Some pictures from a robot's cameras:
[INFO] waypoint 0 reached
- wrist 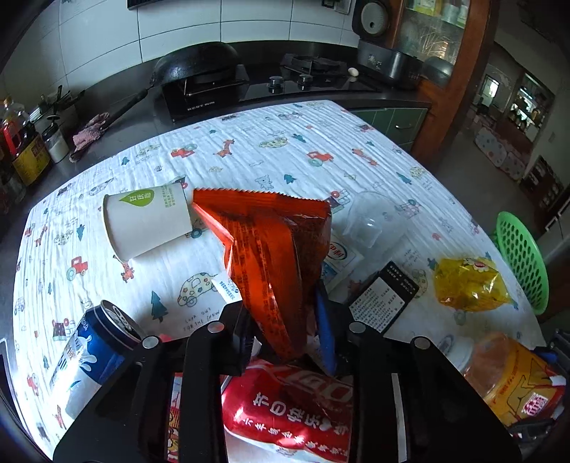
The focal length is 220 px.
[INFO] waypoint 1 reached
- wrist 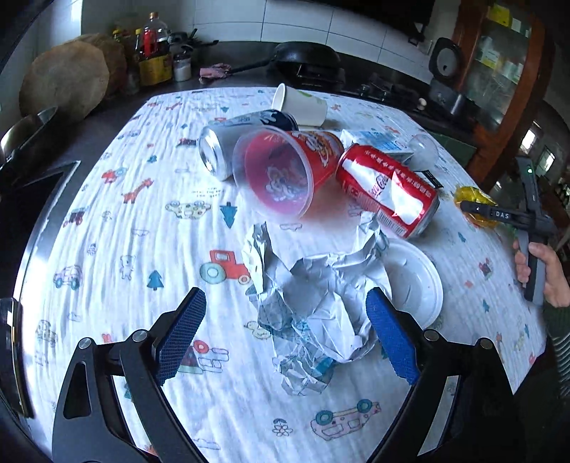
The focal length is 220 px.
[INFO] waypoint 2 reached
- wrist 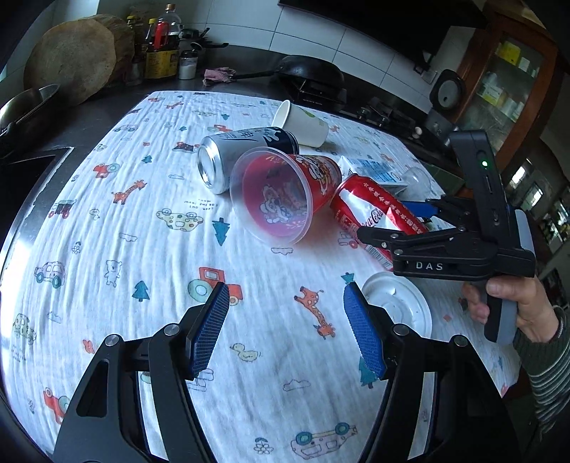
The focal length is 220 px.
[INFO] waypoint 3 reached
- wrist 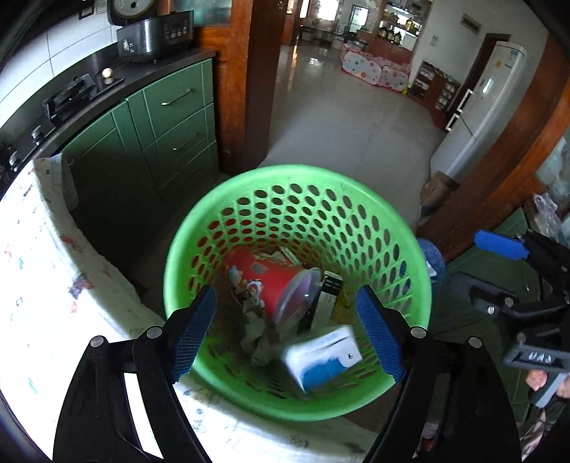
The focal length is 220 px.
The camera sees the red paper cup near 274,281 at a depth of 24.5 cm.
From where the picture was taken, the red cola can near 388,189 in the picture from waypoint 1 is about 19.6 cm away.
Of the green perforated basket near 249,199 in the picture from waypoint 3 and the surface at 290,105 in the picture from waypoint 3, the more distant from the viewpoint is the surface at 290,105 in the picture from waypoint 3.
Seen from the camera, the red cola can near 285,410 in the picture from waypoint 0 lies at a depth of 8.5 cm.
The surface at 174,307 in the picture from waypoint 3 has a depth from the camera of 15.5 cm.
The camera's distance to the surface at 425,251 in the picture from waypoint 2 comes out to 14.0 cm.
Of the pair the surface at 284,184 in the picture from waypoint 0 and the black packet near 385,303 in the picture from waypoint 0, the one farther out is the surface at 284,184 in the picture from waypoint 0.
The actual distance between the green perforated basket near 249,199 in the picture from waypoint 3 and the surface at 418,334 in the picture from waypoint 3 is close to 22.6 cm.
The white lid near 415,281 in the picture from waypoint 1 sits 18.6 cm from the camera.
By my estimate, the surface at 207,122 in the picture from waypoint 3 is 83.5 cm from the camera.
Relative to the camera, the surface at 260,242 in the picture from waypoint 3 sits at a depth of 34.3 cm.
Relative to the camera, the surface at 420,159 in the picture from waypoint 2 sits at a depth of 79.2 cm.
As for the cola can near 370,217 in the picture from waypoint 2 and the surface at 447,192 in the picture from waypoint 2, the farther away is the surface at 447,192 in the picture from waypoint 2.
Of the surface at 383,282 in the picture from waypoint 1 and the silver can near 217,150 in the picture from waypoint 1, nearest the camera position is the surface at 383,282 in the picture from waypoint 1.
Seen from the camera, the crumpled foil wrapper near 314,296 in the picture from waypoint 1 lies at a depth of 13.5 cm.
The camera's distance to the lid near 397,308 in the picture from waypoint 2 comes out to 19.6 cm.
